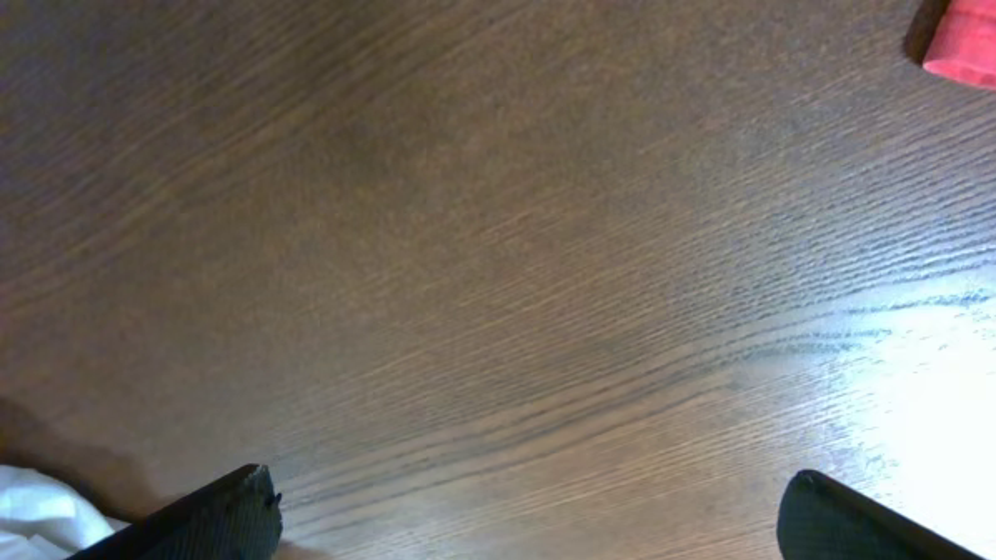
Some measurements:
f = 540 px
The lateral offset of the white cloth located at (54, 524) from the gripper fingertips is 10.5 inches to the left.
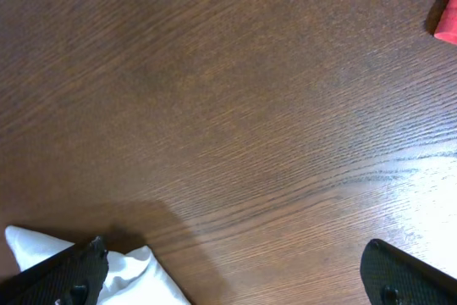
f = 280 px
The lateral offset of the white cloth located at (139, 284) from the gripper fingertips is 3.7 inches to the left.
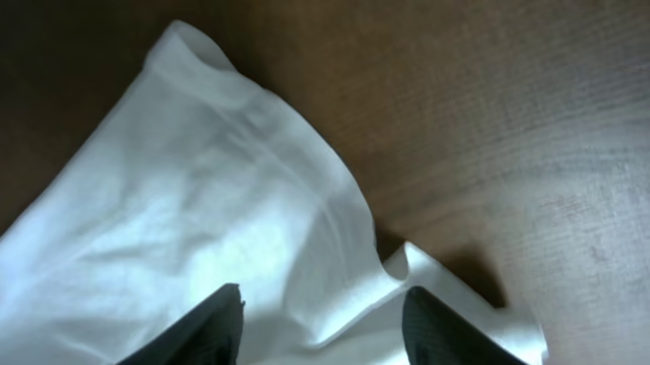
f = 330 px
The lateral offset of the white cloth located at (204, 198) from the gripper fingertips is 2.1 inches to the left.
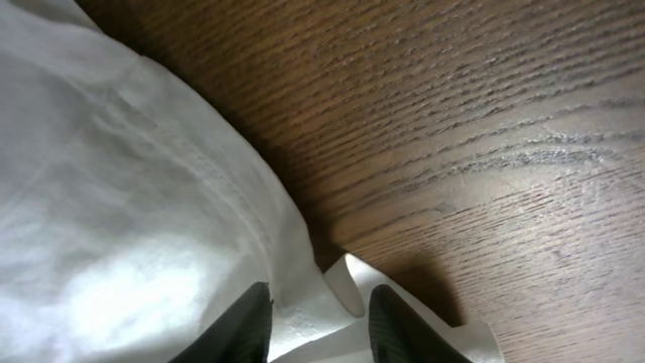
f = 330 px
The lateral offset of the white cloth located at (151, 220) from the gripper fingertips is 2.2 inches to the left.
